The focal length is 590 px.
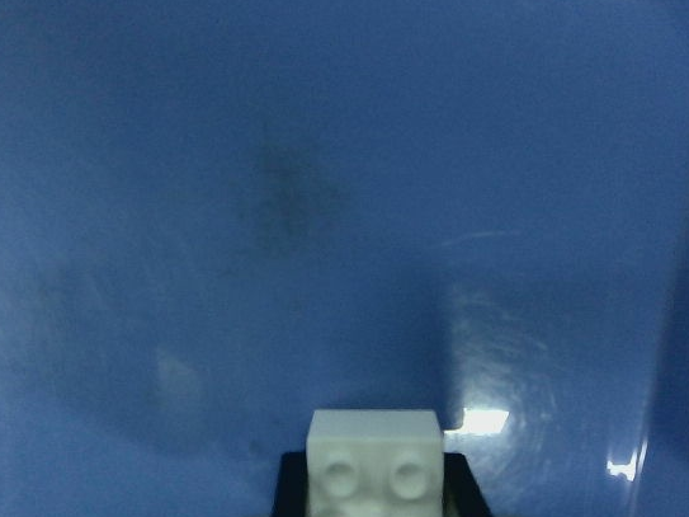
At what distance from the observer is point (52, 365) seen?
0.152 m

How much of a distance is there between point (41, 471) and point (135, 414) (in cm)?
3.0

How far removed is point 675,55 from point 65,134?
156mm

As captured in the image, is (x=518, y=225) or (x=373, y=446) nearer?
(x=373, y=446)

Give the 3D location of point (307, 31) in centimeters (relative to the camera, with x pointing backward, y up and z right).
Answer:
(-14.4, 5.6, -0.9)

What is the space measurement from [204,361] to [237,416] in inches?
0.70

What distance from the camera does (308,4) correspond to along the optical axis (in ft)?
0.471

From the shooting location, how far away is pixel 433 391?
162 millimetres

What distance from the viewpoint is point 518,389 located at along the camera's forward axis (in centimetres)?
16.4

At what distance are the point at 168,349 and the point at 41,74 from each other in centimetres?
7.5

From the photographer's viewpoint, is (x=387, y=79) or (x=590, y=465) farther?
(x=590, y=465)

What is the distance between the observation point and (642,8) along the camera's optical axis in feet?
0.495

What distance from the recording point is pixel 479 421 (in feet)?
0.540

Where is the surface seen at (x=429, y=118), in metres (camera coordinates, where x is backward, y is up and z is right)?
(-0.151, 0.036, 0.022)

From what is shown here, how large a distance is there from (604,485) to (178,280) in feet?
0.442

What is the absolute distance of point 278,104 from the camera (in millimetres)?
147

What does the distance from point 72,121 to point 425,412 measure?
117 millimetres

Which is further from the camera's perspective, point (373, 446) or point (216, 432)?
point (216, 432)

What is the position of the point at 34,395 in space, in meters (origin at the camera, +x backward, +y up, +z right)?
(-0.153, -0.036, -0.082)

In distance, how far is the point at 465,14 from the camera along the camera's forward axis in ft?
0.482

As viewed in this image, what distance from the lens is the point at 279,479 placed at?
14.0 centimetres
